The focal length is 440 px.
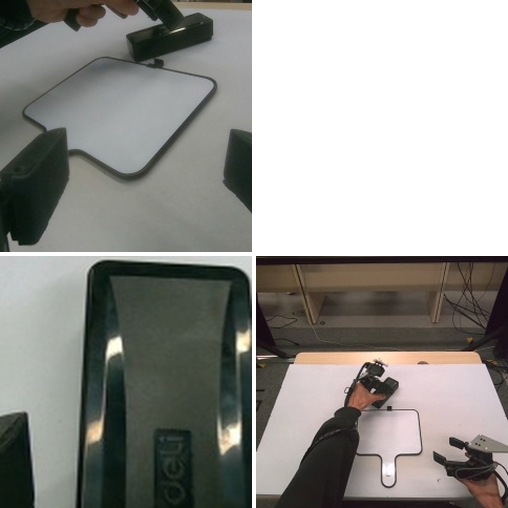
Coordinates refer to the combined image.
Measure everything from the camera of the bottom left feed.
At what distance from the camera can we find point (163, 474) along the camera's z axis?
114 millimetres

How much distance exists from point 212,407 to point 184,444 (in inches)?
0.52

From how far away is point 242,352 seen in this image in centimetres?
12.7

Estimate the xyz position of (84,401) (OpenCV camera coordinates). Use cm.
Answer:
(-1.1, 0.5, 12.2)

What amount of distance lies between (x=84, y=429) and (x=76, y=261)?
3.04 inches

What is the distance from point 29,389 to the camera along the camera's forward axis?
15.1 centimetres

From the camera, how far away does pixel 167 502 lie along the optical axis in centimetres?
11.2

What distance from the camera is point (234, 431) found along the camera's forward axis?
119 mm

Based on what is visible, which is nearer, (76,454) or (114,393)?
(114,393)

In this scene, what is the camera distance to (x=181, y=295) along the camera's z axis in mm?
133

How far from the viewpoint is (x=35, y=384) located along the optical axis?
0.152m

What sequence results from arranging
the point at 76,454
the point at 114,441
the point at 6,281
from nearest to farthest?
the point at 114,441
the point at 76,454
the point at 6,281

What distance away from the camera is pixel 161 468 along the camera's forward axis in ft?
0.377

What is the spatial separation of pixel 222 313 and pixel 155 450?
46mm

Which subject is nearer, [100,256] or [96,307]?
[96,307]

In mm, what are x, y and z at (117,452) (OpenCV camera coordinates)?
(-2, 19, 116)

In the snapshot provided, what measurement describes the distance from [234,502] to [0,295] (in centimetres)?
10.9
